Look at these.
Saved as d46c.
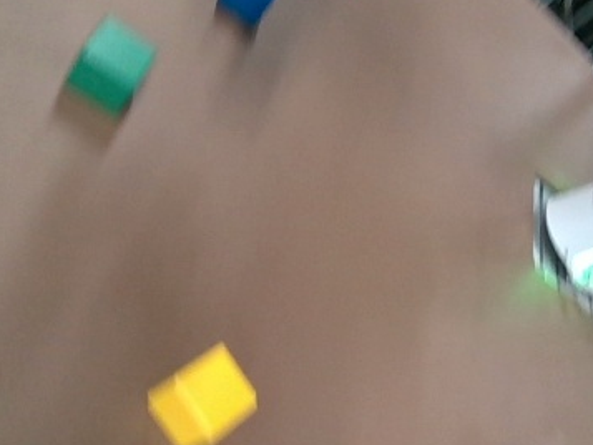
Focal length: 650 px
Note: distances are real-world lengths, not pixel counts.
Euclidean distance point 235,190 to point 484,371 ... 36.3 cm
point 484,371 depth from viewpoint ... 74.2 cm
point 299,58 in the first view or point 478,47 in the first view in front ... point 299,58 in the first view
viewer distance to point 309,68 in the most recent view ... 82.3 cm
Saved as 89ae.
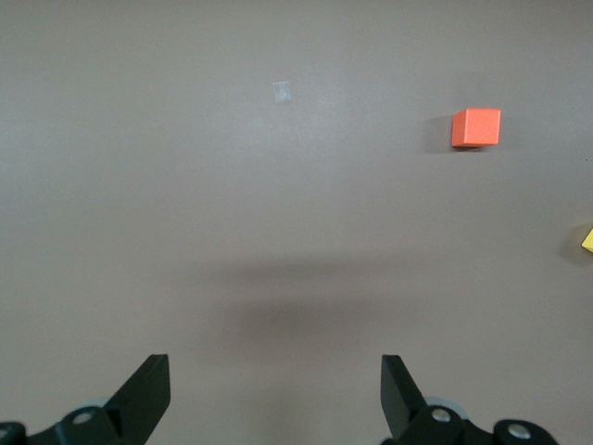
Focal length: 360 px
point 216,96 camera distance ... 55.5 cm
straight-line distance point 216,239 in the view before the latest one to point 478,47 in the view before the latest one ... 77.2 cm
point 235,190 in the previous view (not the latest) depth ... 65.2 cm
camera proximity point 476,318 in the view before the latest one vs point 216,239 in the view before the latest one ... point 216,239 in the view before the latest one
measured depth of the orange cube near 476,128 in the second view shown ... 51.4 cm
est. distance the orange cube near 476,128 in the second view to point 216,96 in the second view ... 39.0 cm
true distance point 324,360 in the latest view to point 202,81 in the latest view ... 49.4 cm
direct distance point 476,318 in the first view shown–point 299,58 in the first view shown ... 39.3 cm
